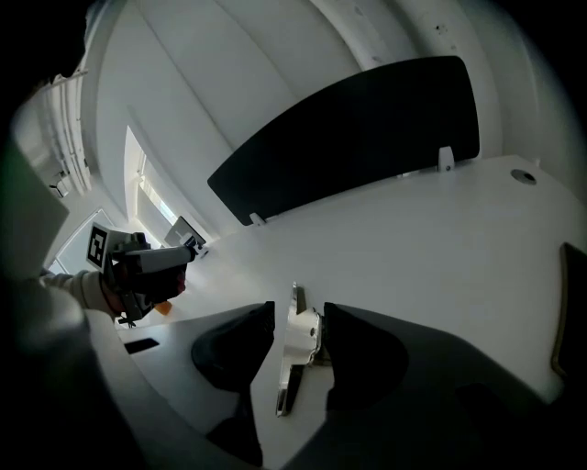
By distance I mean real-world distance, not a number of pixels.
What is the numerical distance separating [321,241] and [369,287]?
134mm

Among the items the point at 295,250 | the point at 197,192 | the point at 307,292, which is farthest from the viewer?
the point at 197,192

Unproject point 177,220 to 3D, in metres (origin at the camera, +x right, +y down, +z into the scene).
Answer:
(-0.736, -0.091, 0.706)

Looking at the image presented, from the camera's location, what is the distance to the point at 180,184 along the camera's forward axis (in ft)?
2.014

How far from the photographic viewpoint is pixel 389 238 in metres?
0.196

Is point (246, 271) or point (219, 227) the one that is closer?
point (246, 271)

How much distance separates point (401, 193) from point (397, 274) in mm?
192

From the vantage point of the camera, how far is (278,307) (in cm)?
21.8

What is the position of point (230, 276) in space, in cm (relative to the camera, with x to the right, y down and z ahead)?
(-19.2, 12.2, 37.7)

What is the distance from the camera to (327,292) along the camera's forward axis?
194 millimetres

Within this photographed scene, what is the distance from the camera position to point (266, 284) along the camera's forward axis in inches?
10.92

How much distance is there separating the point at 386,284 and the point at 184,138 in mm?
842

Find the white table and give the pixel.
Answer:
(431, 239)

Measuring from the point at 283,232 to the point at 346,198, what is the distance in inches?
7.58

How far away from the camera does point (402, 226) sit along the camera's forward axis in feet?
0.644

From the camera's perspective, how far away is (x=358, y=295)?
167 mm

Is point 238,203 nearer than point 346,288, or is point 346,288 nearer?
point 346,288

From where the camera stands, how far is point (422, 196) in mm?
207
